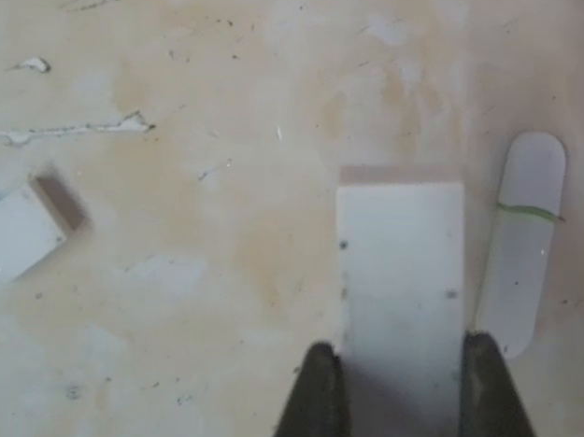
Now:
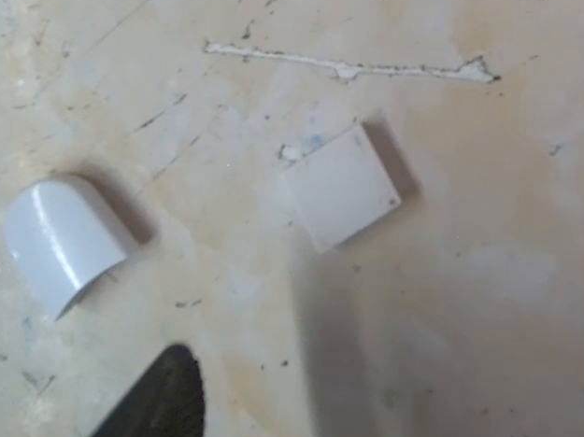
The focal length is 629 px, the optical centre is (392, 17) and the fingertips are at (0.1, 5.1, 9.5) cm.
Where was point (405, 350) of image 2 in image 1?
[85, 351]
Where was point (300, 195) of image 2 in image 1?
out of view
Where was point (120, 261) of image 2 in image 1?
out of view
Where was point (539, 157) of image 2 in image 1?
[190, 183]
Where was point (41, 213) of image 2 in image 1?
out of view
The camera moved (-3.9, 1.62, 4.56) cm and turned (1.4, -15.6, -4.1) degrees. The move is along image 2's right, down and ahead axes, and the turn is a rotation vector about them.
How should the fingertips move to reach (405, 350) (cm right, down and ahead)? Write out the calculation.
Match in image 1: (85, 351)
Lens distortion: small
Without the rotation = (85, 351) rotated by (-1.4, 15.6, 4.1) degrees = (253, 324)
Disparity in x = 253 - 405 = -152 px
Pixels from centre = 253 - 392 = -139 px
Depth = (focal length * move right - pixels from centre * move ahead) / disparity = (629 * (-3.9) - (-139) * 4.56) / (-152) = (-2453.1 - (-633.84)) / (-152) = -1819.26 / (-152) = 12.0 cm
Right of the camera ≈ 0.3 cm
Down from the camera ≈ 6.0 cm
Offset = (right, down, depth) - fingertips = (0.3, 6.0, 12.0) - (0.1, 5.1, 9.5) = (0.2, 0.9, 2.5) cm
If I closed now, would that point be between the fingertips? no
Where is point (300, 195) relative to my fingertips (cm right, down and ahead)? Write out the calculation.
Match in image 1: out of view, so can't triangulate
Depth by eye ≈ 11.6 cm
Right of the camera ≈ -1.7 cm
Down from the camera ≈ 3.1 cm
Offset = (right, down, depth) - fingertips = (-1.7, 3.1, 11.6) - (0.1, 5.1, 9.5) = (-1.8, -2.0, 2.1) cm
If I closed now, would that point be between the fingertips? no
